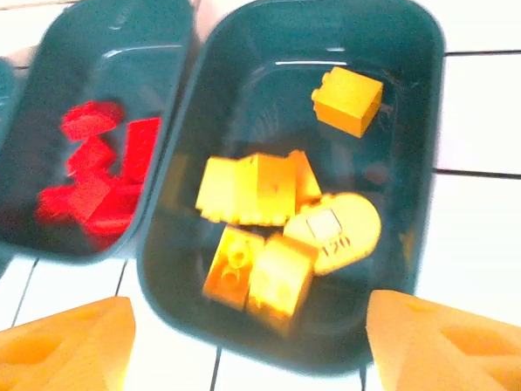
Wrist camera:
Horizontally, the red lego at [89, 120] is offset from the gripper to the left.
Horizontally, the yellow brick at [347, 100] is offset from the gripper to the right.
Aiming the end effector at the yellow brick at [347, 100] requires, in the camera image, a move up.
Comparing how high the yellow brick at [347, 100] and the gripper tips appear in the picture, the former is higher.
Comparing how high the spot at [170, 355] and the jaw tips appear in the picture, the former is lower.
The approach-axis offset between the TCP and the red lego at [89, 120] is 0.246 m.
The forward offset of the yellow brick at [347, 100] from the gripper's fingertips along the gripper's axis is 0.183 m.
